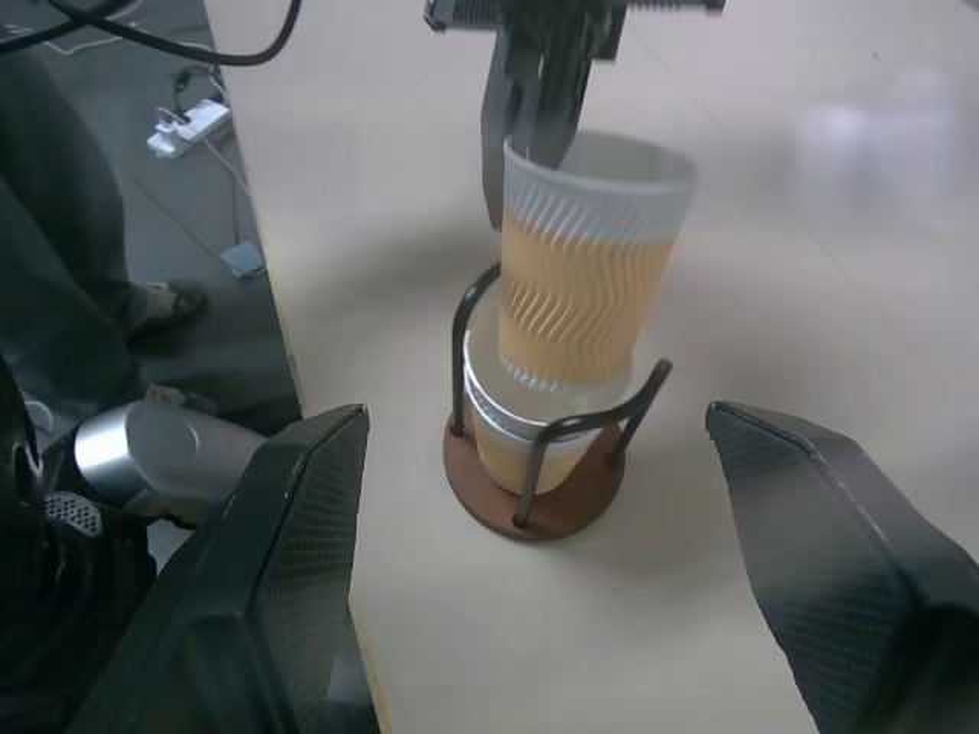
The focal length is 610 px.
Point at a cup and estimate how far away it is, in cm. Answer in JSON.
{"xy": [592, 225], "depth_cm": 18.1}
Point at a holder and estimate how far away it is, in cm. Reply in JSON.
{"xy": [569, 508], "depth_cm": 33.6}
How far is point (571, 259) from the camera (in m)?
0.192
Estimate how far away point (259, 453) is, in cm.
7.7
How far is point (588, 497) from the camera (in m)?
0.339
